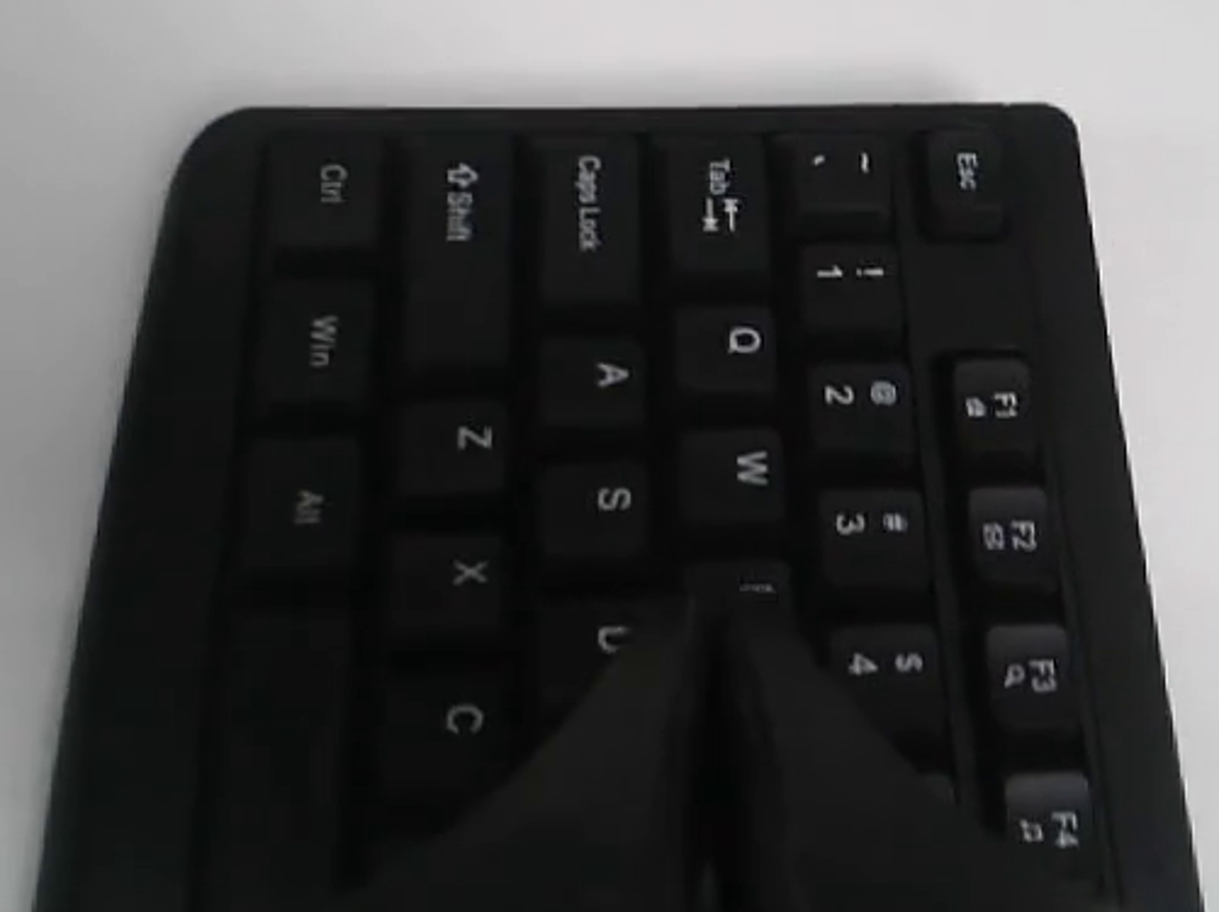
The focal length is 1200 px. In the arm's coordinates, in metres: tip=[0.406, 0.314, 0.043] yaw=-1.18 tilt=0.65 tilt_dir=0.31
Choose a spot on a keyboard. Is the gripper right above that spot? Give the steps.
Keyboard: pixel (495, 380)
Going straight down, the gripper lands at: (675, 750)
Gap right in the picture ≈ -0.027 m
Gap up in the picture ≈ 0.049 m
Picture right, in the arm's axes = (cos(yaw), sin(yaw)) = (cos(-1.18), sin(-1.18)) = (0.381, -0.925)
Picture up, in the arm's axes = (-sin(yaw), cos(yaw)) = (0.925, 0.381)
Move = gap right × picture right + gap up × picture up = -0.027 × (0.381, -0.925) + 0.049 × (0.925, 0.381) = (0.035, 0.044) m
Target = tip + move = (0.406, 0.314) + (0.035, 0.044) = (0.441, 0.358) m
Distance to move = √(0.035² + 0.044²) = 0.056 m
Lined up (within 0.02 m)? 0.056 ≥ 0.02, so no
